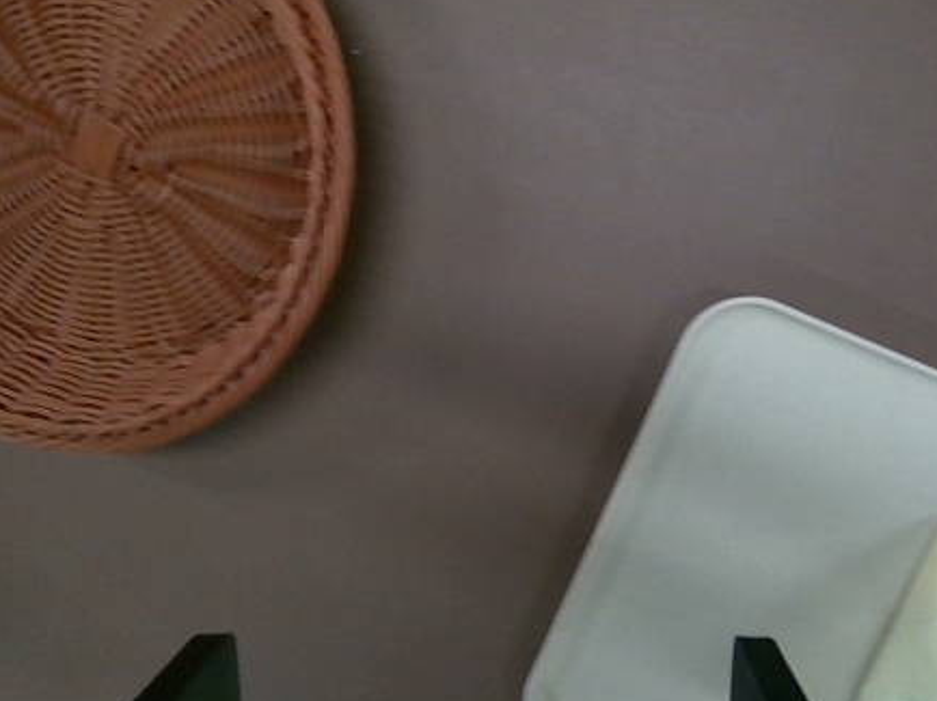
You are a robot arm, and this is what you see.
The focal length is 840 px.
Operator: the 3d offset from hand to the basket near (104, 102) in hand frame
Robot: Left: 0.214 m, up: 0.147 m, forward: 0.287 m
